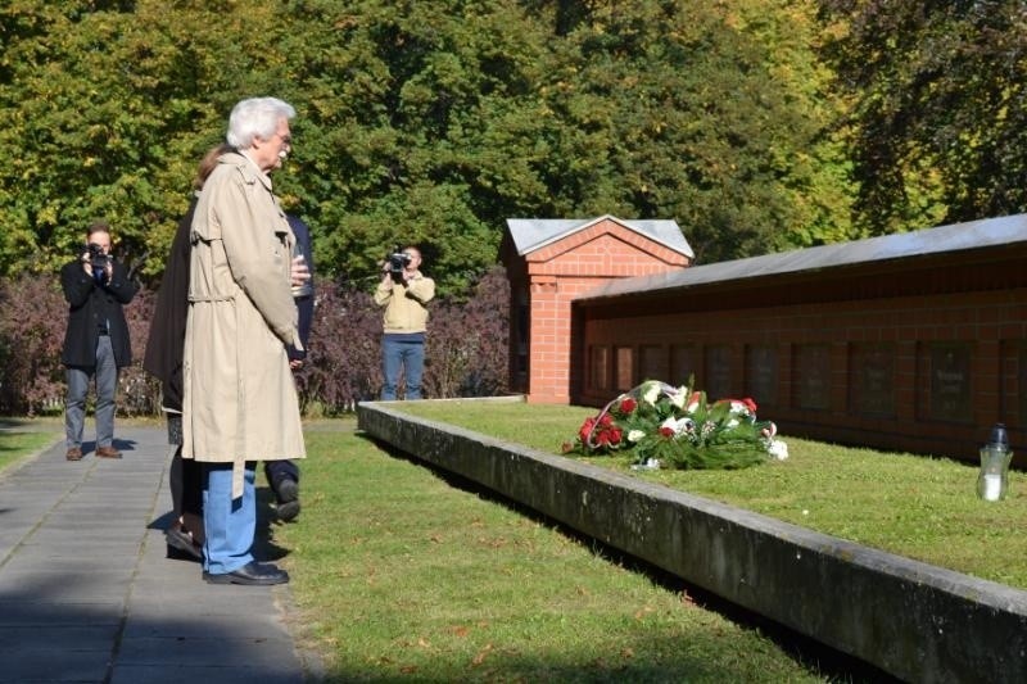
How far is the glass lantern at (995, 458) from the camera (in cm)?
784.4
